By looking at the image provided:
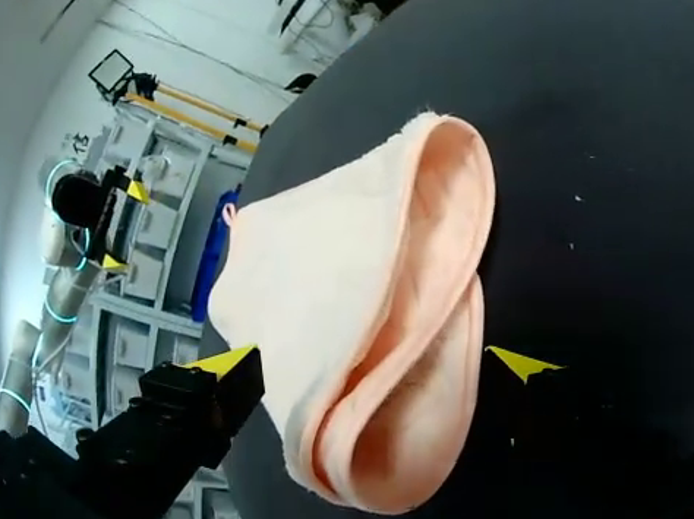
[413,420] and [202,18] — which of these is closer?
[413,420]

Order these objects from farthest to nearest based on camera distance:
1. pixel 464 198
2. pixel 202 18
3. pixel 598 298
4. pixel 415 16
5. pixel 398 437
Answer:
pixel 202 18 > pixel 415 16 > pixel 464 198 > pixel 398 437 > pixel 598 298

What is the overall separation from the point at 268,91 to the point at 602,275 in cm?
243.2

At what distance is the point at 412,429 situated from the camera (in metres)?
0.10

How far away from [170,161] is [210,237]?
572 millimetres

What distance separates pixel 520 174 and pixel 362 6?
282.2cm

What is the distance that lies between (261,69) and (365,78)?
2.19 metres

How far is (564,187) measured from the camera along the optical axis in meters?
0.10

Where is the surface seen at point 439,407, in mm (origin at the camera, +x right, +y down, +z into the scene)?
(33, 55, 100)

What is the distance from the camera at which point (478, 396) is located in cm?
9.7

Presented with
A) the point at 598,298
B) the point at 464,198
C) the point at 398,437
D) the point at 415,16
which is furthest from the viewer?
the point at 415,16

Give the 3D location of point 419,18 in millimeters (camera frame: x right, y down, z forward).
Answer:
(68, -248, 239)

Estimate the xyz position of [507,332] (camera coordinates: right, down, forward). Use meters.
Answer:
(0.060, 0.028, 0.103)

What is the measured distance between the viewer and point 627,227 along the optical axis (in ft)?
0.23

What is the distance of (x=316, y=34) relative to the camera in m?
1.97

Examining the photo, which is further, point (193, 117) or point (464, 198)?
point (193, 117)

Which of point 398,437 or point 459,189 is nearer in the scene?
point 398,437

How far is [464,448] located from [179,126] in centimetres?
214.2

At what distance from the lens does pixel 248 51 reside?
6.204 ft

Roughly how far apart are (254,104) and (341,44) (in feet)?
2.92

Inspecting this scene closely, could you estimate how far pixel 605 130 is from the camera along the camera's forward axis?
0.08 meters

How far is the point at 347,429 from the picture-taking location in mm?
95

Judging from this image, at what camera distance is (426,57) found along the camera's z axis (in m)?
0.20
